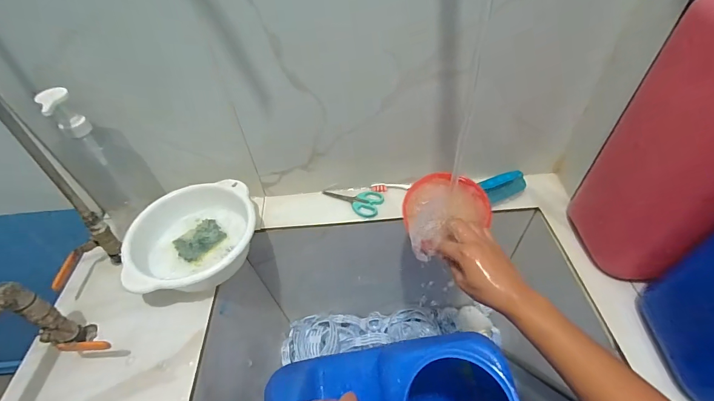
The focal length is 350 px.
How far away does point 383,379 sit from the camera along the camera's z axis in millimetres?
433

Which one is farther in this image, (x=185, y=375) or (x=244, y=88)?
(x=244, y=88)

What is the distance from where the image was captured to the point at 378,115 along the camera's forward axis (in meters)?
0.59

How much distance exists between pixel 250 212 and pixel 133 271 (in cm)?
18.8

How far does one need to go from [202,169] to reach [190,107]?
0.13 meters

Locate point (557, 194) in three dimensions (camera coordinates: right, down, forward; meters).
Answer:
(0.390, -0.011, 0.670)

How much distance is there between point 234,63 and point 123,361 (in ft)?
1.53

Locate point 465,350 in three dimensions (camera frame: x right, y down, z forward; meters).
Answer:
(0.126, 0.173, 0.399)

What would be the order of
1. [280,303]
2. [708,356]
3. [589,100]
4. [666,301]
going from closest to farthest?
1. [708,356]
2. [666,301]
3. [589,100]
4. [280,303]

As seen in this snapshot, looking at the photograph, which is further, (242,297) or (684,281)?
(242,297)

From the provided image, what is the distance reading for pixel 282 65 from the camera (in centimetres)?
51.7

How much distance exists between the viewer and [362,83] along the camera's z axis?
1.818 ft

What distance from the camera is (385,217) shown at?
641mm

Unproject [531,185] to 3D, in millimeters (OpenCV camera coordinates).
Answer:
(352, -31, 694)

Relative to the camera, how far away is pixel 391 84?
1.816 ft

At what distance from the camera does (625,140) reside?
459mm

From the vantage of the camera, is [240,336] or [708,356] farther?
[240,336]

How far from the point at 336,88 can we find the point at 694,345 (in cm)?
57.8

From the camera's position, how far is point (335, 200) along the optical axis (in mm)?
706

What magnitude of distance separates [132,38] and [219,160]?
0.23 m

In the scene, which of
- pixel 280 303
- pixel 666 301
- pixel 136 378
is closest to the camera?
pixel 666 301

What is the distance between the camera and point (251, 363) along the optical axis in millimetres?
662

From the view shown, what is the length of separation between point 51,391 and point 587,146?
3.036 feet
